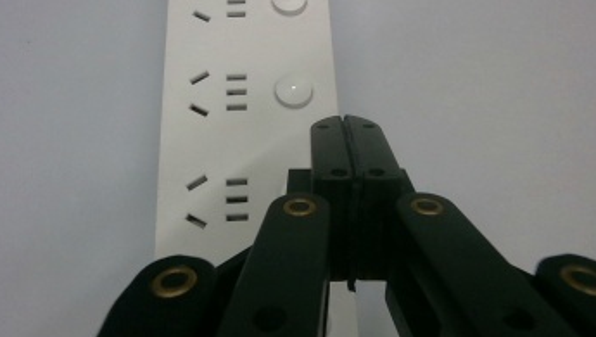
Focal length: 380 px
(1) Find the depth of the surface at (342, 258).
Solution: Approximately 8.7 cm
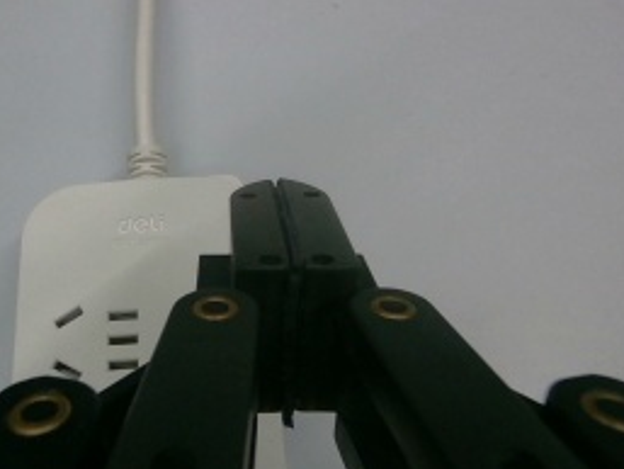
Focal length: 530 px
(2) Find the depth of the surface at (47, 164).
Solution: Approximately 17.8 cm
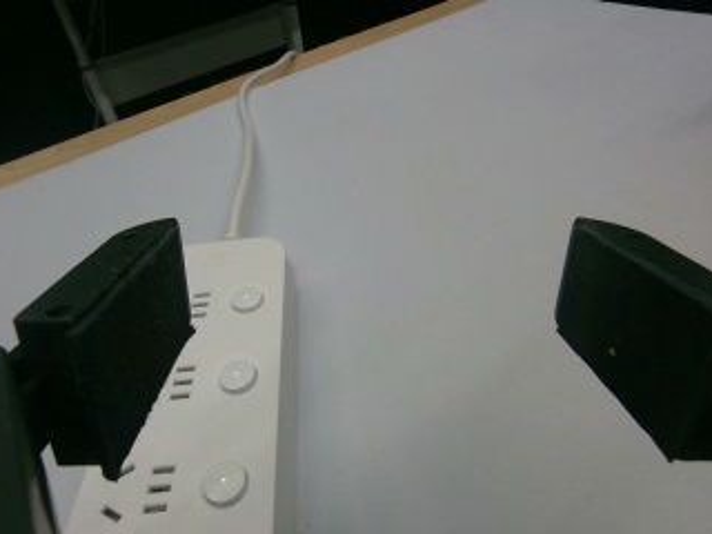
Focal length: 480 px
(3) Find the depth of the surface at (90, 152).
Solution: Approximately 44.0 cm
